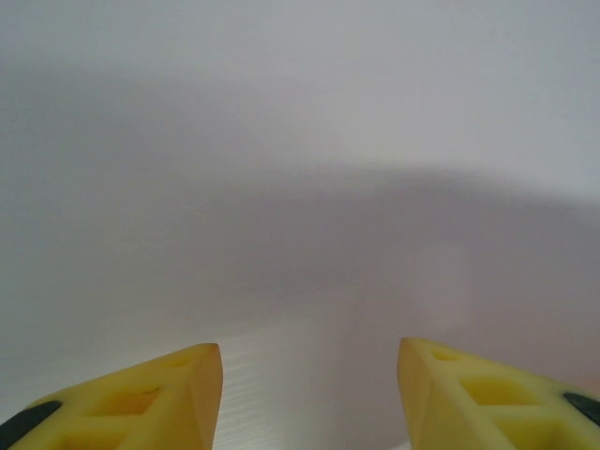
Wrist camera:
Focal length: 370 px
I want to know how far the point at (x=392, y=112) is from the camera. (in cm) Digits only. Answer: 17.0
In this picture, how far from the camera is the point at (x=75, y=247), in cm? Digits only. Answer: 11.1
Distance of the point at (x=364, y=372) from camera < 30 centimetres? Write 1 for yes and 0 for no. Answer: 1
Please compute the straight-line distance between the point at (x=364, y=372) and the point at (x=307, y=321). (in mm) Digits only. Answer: 33
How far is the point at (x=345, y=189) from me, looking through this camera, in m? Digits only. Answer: 0.154
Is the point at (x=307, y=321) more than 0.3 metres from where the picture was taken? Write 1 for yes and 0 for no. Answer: 0
